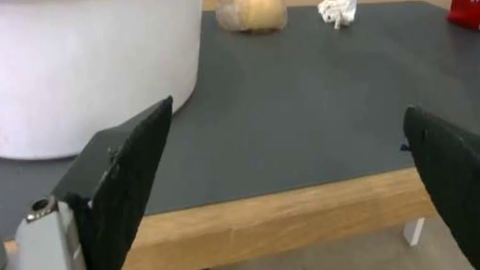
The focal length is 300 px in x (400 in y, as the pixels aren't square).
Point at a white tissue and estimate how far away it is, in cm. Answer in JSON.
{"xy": [337, 11], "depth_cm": 46.2}
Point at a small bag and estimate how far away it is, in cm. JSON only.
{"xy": [252, 5], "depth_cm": 41.5}
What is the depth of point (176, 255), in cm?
16.7
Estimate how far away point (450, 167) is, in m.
0.098
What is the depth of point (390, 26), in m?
0.471
